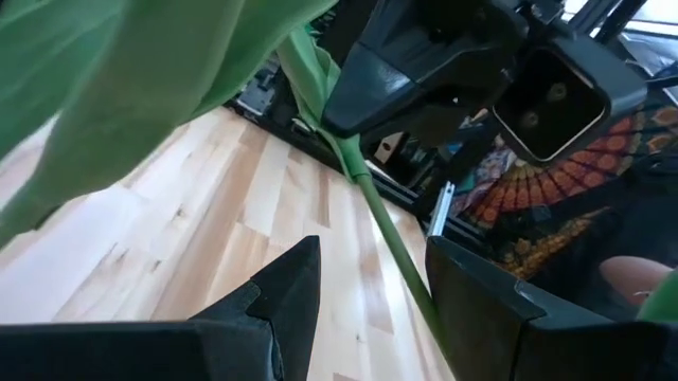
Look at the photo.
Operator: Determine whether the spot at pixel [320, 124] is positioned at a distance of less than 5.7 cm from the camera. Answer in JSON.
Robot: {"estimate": false}
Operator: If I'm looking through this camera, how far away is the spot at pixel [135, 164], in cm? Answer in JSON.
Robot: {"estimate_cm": 7.2}
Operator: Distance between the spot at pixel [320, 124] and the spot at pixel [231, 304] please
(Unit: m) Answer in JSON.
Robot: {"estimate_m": 0.072}
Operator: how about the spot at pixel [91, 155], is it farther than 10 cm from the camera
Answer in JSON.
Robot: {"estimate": false}
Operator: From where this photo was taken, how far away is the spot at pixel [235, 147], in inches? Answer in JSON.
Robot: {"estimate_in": 21.2}
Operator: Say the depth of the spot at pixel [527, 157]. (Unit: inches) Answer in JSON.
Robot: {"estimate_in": 7.0}
